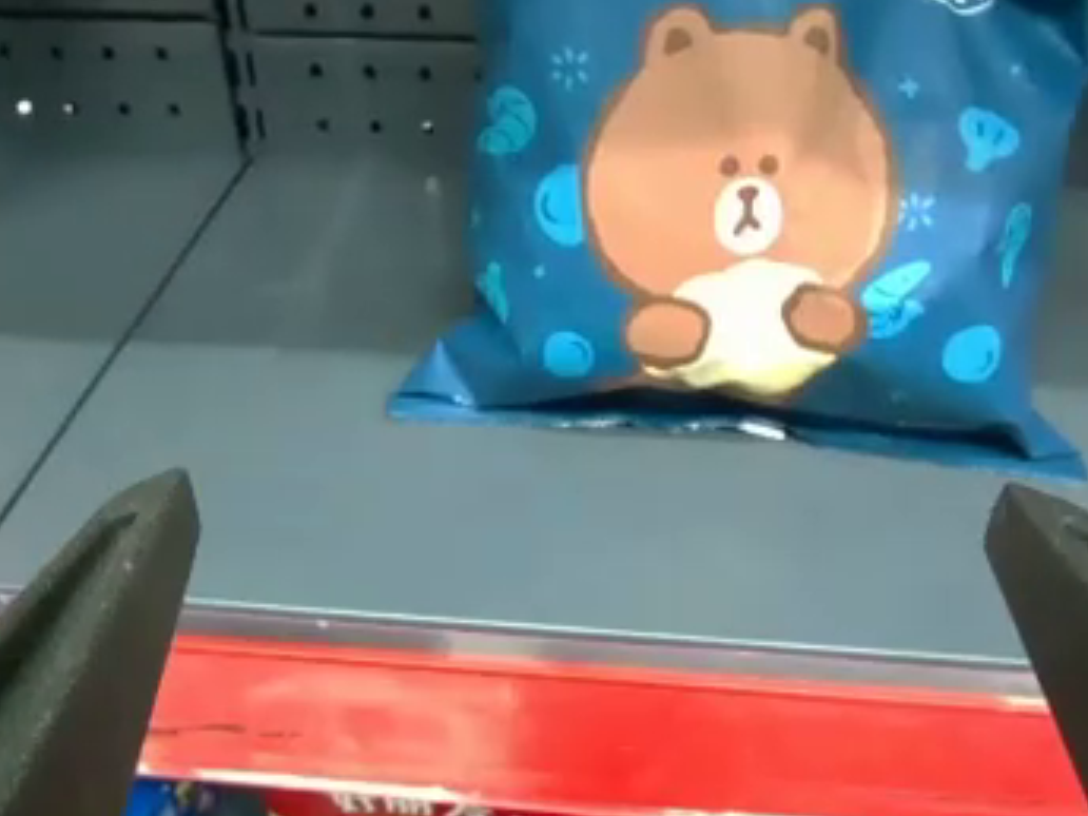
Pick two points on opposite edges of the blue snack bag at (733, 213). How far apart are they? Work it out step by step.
Real span ~ 17.1 cm
Edges: (471, 207), (1053, 222)
Span in the image = sqrt((1053 - 471)**2 + (222 - 207)**2) = 582 px
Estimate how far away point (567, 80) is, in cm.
27.0
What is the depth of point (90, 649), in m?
0.093
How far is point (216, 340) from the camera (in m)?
0.366
